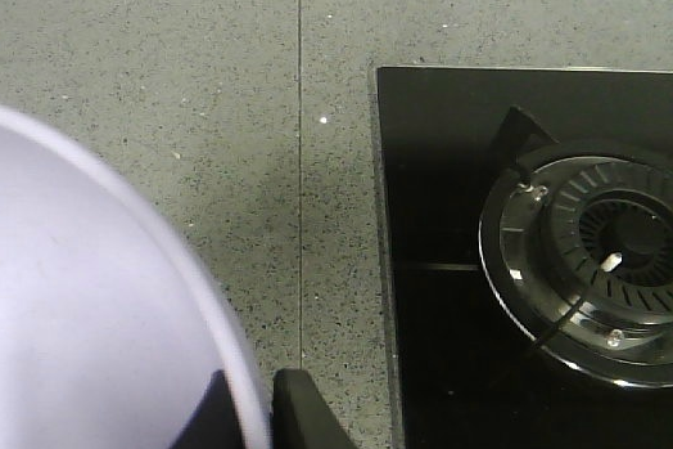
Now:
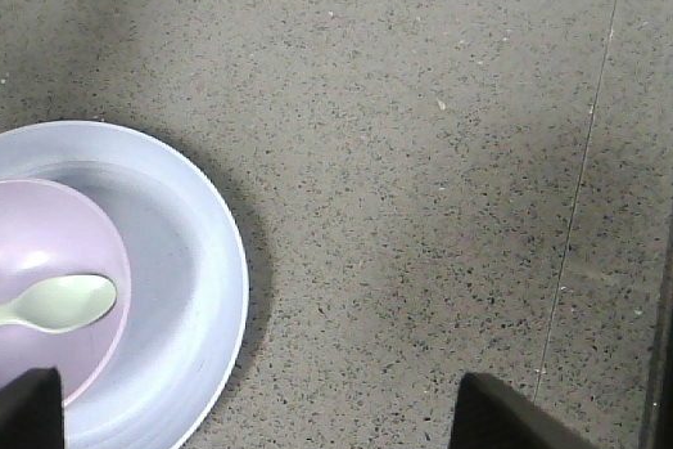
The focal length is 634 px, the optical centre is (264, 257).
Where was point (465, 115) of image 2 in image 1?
[198, 159]
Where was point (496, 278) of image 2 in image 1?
[250, 288]
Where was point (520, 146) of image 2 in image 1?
[248, 174]
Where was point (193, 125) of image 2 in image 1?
out of view
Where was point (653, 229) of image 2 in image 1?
[363, 217]
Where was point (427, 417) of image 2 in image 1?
hidden
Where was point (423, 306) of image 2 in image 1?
hidden
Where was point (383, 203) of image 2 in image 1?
hidden
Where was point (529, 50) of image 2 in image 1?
[240, 96]
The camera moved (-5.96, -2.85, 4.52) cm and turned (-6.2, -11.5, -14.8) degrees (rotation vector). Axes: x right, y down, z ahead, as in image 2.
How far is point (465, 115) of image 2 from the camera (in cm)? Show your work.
Same point in image 1: (198, 159)
Lens distortion: small
Corrected for the turn = (198, 159) rotated by (6.2, 11.5, 14.8) degrees = (361, 90)
Disparity in x = 361 - 465 = -104 px
Pixels from centre = 361 - 264 = 97 px
Depth = (focal length * move right - pixels from centre * move ahead) / disparity = (634 * (-5.96) - 97 * 4.52) / (-104) = (-3778.64 - 438.44) / (-104) = -4217.08 / (-104) = 40.5 cm
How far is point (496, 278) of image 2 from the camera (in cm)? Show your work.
Same point in image 1: (250, 288)
Lens distortion: small
Corrected for the turn = (250, 288) rotated by (6.2, 11.5, 14.8) degrees = (378, 232)
Disparity in x = 378 - 496 = -118 px
Pixels from centre = 378 - 264 = 114 px
Depth = (focal length * move right - pixels from centre * move ahead) / disparity = (634 * (-5.96) - 114 * 4.52) / (-118) = (-3778.64 - 515.28) / (-118) = -4293.92 / (-118) = 36.4 cm
